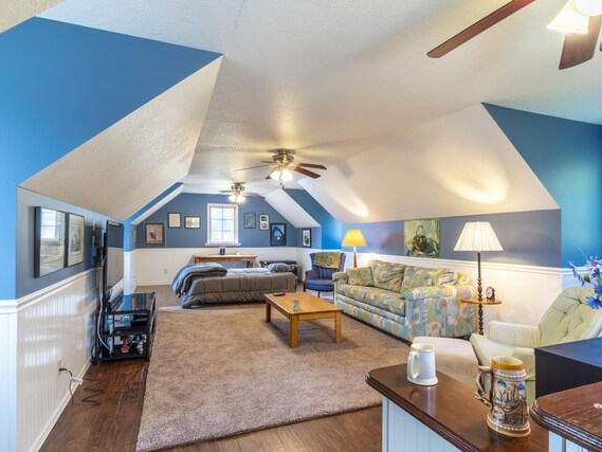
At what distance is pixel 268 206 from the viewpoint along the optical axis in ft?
33.5

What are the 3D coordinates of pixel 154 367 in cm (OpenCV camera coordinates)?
(-143, 139, 347)

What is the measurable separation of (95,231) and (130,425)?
2.09 metres

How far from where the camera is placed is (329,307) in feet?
14.0

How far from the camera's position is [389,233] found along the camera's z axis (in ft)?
20.3

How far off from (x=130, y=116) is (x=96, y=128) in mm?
212

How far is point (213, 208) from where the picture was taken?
968cm

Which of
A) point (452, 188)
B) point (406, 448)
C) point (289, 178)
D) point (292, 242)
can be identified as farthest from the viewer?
point (292, 242)

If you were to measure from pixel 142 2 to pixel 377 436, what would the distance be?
2832mm

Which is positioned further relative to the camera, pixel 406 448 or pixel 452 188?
pixel 452 188

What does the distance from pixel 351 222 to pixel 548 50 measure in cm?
540

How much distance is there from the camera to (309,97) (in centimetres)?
302

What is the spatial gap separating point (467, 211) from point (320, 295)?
3823 mm

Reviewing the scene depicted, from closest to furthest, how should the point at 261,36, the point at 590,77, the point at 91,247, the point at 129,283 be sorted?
the point at 261,36 → the point at 590,77 → the point at 91,247 → the point at 129,283

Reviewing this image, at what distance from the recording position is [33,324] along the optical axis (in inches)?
84.0

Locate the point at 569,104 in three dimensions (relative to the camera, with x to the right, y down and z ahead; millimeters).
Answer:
(2421, -1095, 3081)

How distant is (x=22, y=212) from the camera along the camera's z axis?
199cm

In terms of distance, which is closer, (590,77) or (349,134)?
(590,77)

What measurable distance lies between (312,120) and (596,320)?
111 inches

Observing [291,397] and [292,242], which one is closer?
[291,397]

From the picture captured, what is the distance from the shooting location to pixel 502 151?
135 inches

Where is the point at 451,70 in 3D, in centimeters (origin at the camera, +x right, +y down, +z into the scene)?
(108, -111, 247)

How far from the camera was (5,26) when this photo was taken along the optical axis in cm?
94
